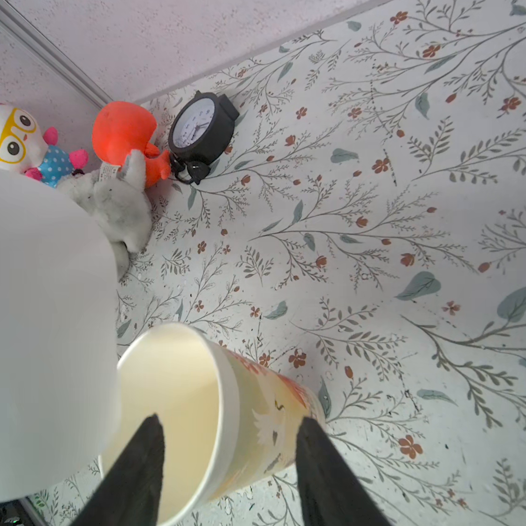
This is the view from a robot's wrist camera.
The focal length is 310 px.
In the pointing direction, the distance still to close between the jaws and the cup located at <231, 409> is 3.9cm.
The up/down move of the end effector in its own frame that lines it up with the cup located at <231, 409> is 3.6cm down.
